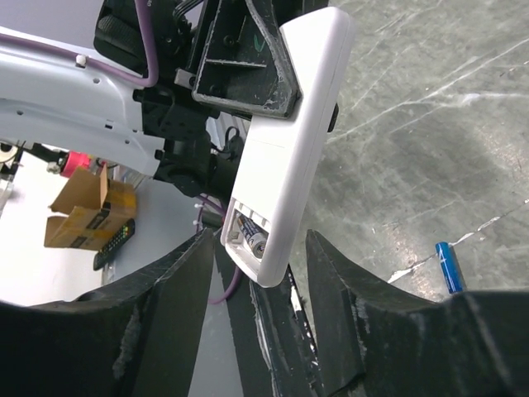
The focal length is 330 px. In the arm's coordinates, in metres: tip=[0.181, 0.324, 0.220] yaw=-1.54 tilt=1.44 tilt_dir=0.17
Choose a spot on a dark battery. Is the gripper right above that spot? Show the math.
Dark battery: at (254, 236)
Going straight down, the gripper lands at: (266, 239)
Error right in the image ≈ -0.013 m
Error up in the image ≈ 0.006 m
Image right, in the arm's axes = (cos(yaw), sin(yaw)) = (cos(-1.54), sin(-1.54)) = (0.031, -1.000)
Image up, in the arm's axes = (-sin(yaw), cos(yaw)) = (1.000, 0.031)
Move = error right × image right + error up × image up = -0.013 × (0.031, -1.000) + 0.006 × (1.000, 0.031) = (0.006, 0.013) m
Goal = tip + move = (0.181, 0.324) + (0.006, 0.013) = (0.187, 0.337) m
Distance to move = √(0.006² + 0.013²) = 0.014 m
Lined up (within 0.02 m)? 0.014 < 0.02, so yes
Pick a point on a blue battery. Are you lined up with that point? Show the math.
Blue battery: at (445, 254)
Going straight down, the gripper lands at: (266, 239)
Error right in the image ≈ 0.019 m
Error up in the image ≈ 0.035 m, ignoring height (the point only appears below the landing spot because of the viewpoint)
Image right, in the arm's axes = (cos(yaw), sin(yaw)) = (cos(-1.54), sin(-1.54)) = (0.031, -1.000)
Image up, in the arm's axes = (-sin(yaw), cos(yaw)) = (1.000, 0.031)
Move = error right × image right + error up × image up = 0.019 × (0.031, -1.000) + 0.035 × (1.000, 0.031) = (0.036, -0.018) m
Goal = tip + move = (0.181, 0.324) + (0.036, -0.018) = (0.217, 0.306) m
Distance to move = √(0.036² + (-0.018)²) = 0.040 m
Lined up (within 0.02 m)? 0.040 ≥ 0.02, so no
